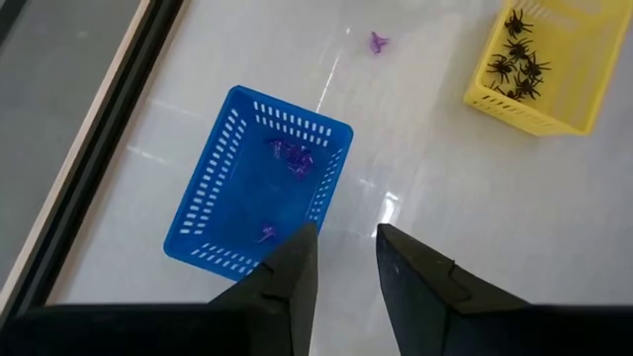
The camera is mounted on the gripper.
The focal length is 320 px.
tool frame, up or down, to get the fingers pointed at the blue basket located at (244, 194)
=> Down
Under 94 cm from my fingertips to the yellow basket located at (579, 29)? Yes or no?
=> Yes
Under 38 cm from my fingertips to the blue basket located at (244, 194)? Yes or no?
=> Yes
